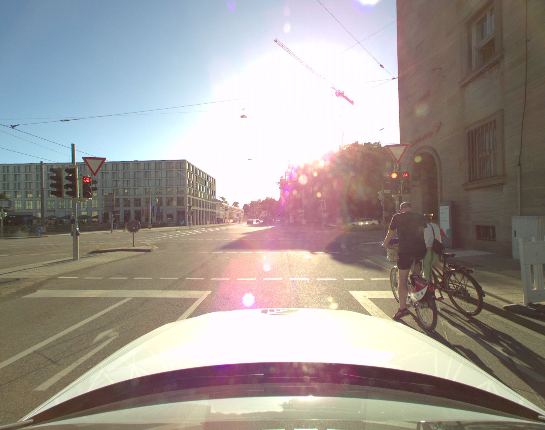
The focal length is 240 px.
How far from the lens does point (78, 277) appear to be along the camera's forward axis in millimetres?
6570

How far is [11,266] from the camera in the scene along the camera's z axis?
28.1ft

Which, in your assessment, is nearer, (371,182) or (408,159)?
(408,159)

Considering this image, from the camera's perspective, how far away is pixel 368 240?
16206 mm

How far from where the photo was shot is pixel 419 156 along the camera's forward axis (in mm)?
12764

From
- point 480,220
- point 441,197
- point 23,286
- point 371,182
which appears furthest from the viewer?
point 371,182

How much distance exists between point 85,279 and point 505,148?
13.2 metres

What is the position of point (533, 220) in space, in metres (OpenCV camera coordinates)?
(7.32, 0.16, 6.51)

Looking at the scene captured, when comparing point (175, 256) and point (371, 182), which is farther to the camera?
point (371, 182)

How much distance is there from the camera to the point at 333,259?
30.1 feet

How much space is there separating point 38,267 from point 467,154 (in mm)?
15854

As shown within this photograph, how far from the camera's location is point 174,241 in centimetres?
1677

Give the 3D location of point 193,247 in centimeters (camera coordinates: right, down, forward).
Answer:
(-444, 182, 1337)

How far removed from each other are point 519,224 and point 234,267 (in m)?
8.77

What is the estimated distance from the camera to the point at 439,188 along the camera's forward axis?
10.8m

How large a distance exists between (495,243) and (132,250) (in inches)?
591

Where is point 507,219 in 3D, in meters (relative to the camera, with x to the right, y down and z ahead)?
(7.71, 0.14, 7.64)

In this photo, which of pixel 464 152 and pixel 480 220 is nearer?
pixel 480 220

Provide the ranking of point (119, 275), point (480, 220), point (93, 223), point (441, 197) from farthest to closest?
point (93, 223), point (441, 197), point (480, 220), point (119, 275)

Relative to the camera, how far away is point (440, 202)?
1043 centimetres

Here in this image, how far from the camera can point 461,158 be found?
955cm

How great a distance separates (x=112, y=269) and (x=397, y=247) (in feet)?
27.2

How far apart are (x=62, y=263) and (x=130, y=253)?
2.40 meters
